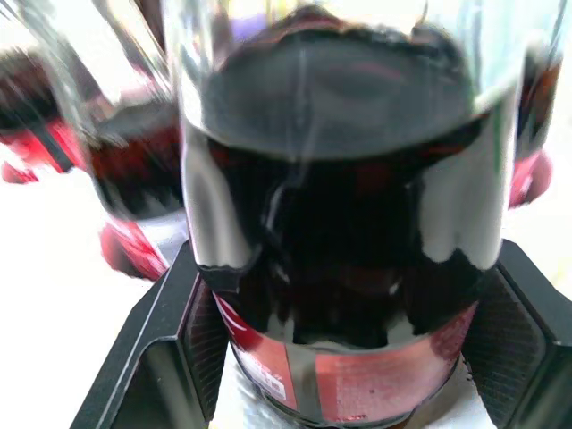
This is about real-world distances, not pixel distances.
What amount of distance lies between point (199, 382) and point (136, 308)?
18mm

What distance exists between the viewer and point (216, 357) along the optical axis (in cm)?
7.1

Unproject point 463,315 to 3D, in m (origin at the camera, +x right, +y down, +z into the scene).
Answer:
(0.032, 0.018, 0.062)

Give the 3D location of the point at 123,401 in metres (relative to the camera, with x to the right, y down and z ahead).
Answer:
(-0.024, 0.028, 0.053)

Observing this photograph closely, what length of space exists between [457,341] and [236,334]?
4.1cm

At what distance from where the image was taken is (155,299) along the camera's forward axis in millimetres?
64

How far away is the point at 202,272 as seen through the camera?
6.1 cm

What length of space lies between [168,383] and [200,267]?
0.068 feet

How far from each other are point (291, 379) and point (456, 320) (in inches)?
1.19

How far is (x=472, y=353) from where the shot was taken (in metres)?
0.071

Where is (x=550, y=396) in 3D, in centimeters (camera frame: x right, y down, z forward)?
(4.4, 3.0, 5.7)

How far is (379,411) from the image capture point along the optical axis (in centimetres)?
6.4

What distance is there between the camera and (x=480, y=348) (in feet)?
0.227

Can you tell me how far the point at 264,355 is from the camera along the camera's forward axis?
6.0 centimetres

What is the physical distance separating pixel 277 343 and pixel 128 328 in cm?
2.6

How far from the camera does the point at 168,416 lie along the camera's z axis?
62mm

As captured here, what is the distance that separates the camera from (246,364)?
6.8 centimetres

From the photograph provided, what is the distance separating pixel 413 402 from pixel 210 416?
4.0cm
